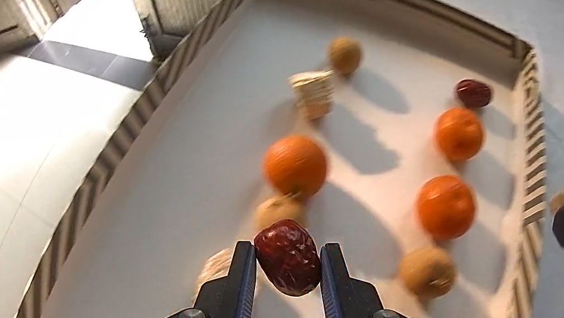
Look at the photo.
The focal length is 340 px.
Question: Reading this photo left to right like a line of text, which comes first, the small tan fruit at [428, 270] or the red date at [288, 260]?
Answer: the red date

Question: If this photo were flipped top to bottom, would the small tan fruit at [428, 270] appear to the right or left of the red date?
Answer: right

